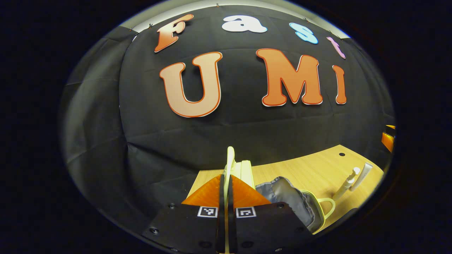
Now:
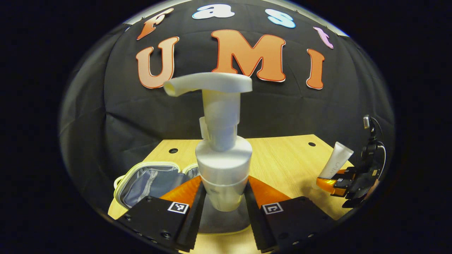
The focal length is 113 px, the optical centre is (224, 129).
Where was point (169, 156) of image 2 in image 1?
hidden
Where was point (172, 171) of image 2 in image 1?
hidden
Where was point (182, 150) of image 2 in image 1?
hidden
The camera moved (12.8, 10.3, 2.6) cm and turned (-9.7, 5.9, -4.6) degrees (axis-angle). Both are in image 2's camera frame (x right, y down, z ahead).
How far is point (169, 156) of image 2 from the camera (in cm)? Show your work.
Same point in image 1: hidden, so can't triangulate
Depth by eye ~ 54.3 cm
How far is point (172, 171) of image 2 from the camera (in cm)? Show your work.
Same point in image 1: hidden, so can't triangulate
Depth by eye ~ 37.5 cm
